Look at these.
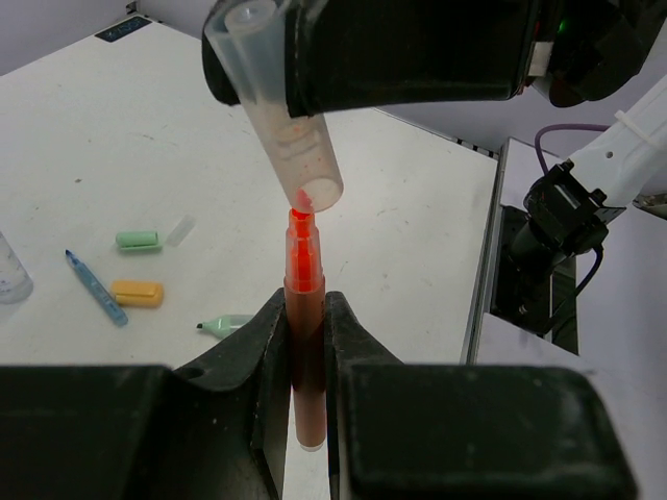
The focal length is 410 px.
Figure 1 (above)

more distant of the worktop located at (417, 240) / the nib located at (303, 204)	worktop
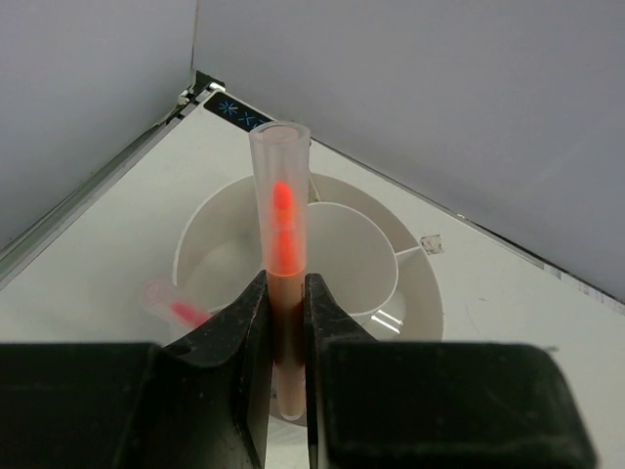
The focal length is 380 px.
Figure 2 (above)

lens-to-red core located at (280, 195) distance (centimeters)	9.2
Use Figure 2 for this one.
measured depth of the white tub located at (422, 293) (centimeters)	22.5
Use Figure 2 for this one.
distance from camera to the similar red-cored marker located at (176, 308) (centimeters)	14.8
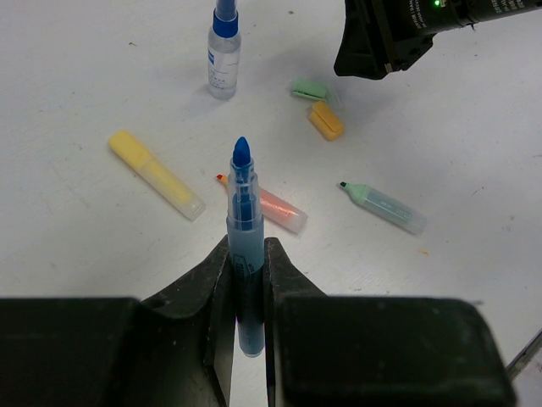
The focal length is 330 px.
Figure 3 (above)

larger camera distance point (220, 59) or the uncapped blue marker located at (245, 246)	point (220, 59)
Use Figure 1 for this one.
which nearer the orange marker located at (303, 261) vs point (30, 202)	orange marker located at (303, 261)
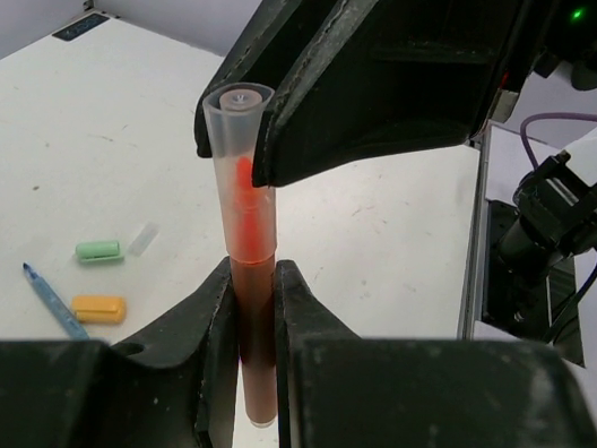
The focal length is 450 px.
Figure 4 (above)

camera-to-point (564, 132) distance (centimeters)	71.7
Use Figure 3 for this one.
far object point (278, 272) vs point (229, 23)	point (229, 23)
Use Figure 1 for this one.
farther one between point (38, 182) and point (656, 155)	point (38, 182)
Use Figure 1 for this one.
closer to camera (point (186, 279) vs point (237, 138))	point (186, 279)
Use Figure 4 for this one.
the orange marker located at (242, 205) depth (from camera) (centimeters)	9.8
